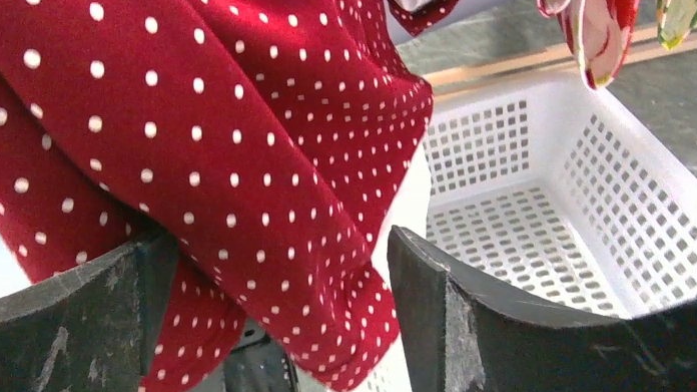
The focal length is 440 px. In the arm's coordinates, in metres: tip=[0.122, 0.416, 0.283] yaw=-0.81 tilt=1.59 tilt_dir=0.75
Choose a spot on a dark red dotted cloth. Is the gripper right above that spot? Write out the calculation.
Dark red dotted cloth: at (167, 81)
Going straight down, the gripper lands at: (281, 236)
Offset right in the image: about -0.008 m
Offset up in the image: about 0.005 m
Image right, in the arm's axes = (cos(yaw), sin(yaw)) = (cos(-0.81), sin(-0.81)) = (0.689, -0.724)
Image up, in the arm's axes = (-sin(yaw), cos(yaw)) = (0.724, 0.689)
Move = offset right * image right + offset up * image up = -0.008 * (0.689, -0.724) + 0.005 * (0.724, 0.689) = (-0.002, 0.009) m
New position = tip + move = (0.122, 0.416) + (-0.002, 0.009) = (0.120, 0.425) m
Length of the move = sqrt((-0.002)^2 + 0.009^2) = 0.009 m
Lined up (within 0.02 m)? 0.009 < 0.02, so yes
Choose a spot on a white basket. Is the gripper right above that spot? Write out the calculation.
White basket: at (572, 209)
Going straight down, the gripper lands at: (281, 236)
Offset right in the image: about 0.190 m
Offset up in the image: about 0.156 m
Image right, in the arm's axes = (cos(yaw), sin(yaw)) = (cos(-0.81), sin(-0.81)) = (0.689, -0.724)
Image up, in the arm's axes = (-sin(yaw), cos(yaw)) = (0.724, 0.689)
Move = offset right * image right + offset up * image up = 0.190 * (0.689, -0.724) + 0.156 * (0.724, 0.689) = (0.244, -0.030) m
New position = tip + move = (0.122, 0.416) + (0.244, -0.030) = (0.366, 0.386) m
Length of the move = sqrt(0.244^2 + (-0.030)^2) = 0.246 m
Lined up (within 0.02 m)? 0.246 >= 0.02, so no
